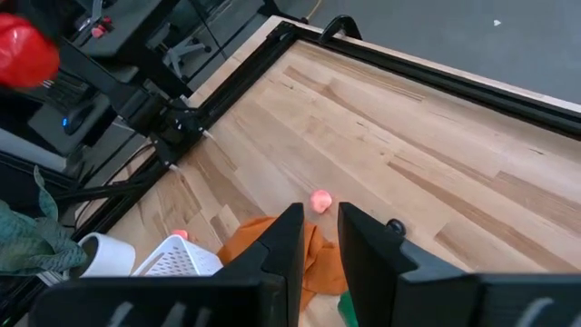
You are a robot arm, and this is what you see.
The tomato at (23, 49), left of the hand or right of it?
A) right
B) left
B) left
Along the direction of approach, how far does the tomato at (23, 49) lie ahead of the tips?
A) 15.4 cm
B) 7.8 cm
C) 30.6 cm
A) 15.4 cm
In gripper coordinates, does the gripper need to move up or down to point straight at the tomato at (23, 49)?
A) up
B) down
A) up
